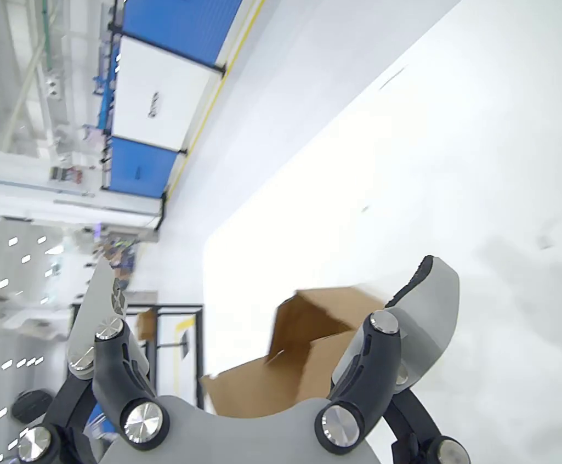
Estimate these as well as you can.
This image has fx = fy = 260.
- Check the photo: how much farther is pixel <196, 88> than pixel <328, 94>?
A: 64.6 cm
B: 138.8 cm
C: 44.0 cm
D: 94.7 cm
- B
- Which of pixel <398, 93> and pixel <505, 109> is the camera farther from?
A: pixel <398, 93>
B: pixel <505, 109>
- A
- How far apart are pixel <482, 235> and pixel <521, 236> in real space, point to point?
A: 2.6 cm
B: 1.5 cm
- A
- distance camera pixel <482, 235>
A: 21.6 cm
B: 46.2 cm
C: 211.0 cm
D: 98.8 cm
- A
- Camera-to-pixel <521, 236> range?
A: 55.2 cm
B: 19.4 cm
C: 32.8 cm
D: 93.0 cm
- B
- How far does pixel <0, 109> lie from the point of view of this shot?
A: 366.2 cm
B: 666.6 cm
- A
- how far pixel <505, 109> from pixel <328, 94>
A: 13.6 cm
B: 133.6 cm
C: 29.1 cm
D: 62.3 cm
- B
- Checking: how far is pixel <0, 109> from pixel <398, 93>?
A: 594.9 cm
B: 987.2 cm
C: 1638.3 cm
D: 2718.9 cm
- A
